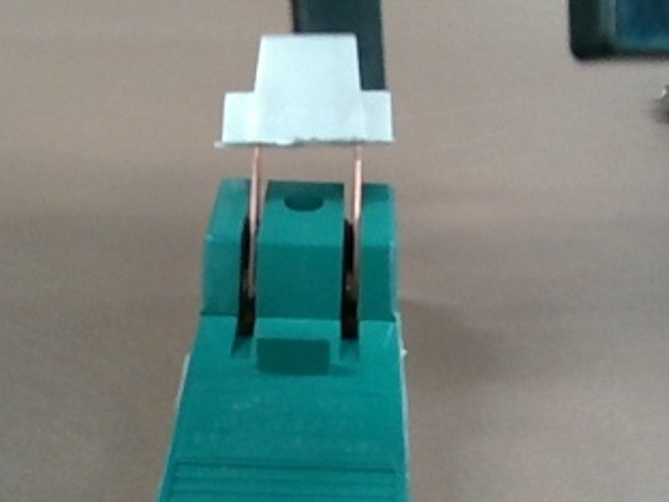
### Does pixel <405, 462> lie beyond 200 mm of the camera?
no

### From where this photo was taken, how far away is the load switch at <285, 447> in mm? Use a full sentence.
Seen from the camera, the load switch at <285, 447> lies at a depth of 146 mm.

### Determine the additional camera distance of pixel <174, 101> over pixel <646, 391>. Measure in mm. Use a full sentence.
The distance from the camera to pixel <174, 101> minus the distance to pixel <646, 391> comes out to 143 mm.

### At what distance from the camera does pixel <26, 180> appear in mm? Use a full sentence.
The camera sees pixel <26, 180> at a depth of 289 mm.

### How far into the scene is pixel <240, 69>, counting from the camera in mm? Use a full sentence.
The distance between the lens and pixel <240, 69> is 382 mm.

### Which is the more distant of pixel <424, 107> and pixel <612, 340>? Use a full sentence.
Out of pixel <424, 107> and pixel <612, 340>, the one further from the camera is pixel <424, 107>.

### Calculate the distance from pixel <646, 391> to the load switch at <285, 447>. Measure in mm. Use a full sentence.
Between pixel <646, 391> and the load switch at <285, 447>, the distance is 106 mm.

